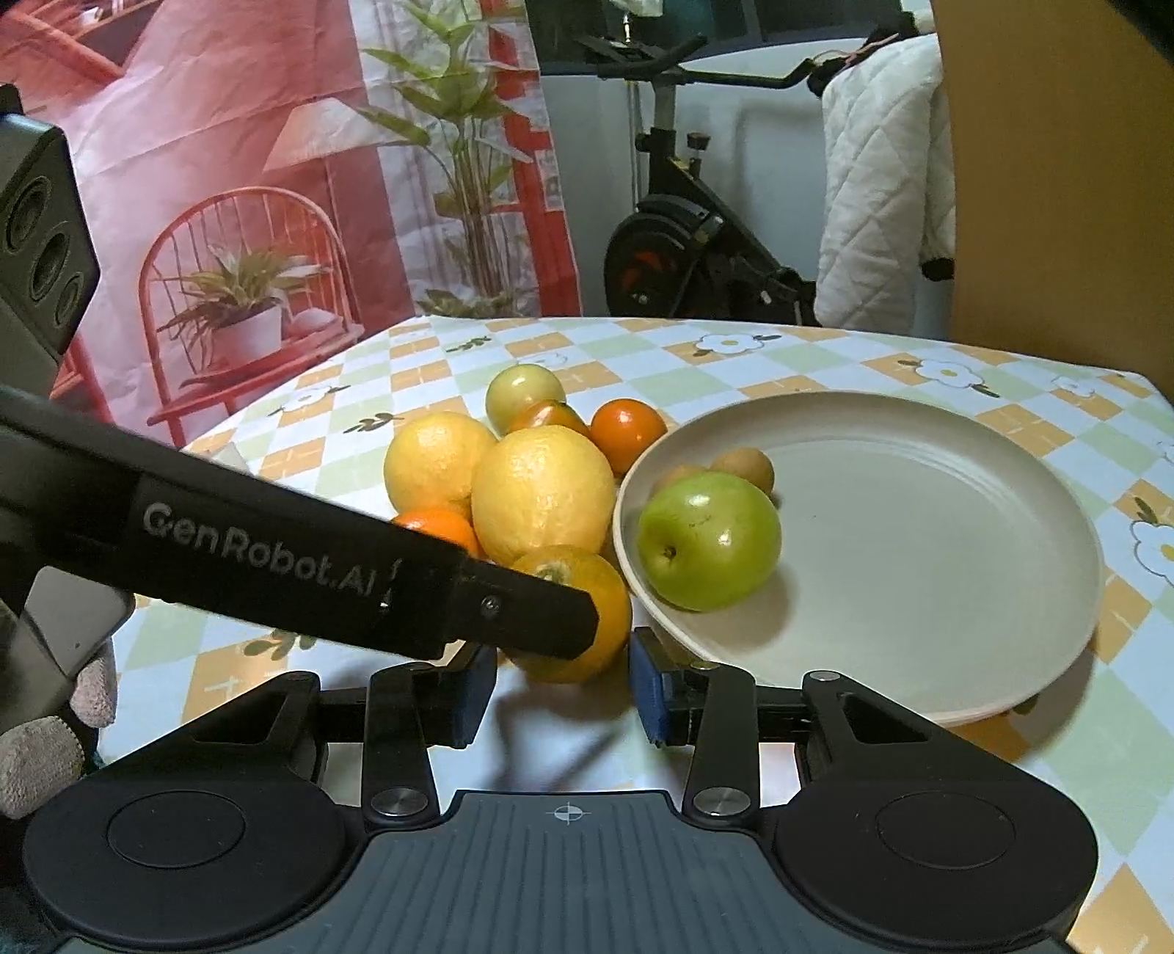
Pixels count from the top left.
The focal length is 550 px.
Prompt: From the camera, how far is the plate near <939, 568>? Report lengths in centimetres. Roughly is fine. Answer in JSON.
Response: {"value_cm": 18}

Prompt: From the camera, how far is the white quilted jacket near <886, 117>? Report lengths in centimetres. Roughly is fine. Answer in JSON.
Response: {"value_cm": 50}

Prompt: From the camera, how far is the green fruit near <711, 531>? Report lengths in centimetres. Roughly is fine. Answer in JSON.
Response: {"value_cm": 17}

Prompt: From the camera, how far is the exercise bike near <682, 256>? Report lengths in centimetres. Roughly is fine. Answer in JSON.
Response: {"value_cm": 118}

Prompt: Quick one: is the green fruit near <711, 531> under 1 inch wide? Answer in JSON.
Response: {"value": false}

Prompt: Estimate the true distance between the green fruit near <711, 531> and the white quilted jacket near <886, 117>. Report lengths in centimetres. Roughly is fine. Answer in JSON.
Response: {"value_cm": 75}

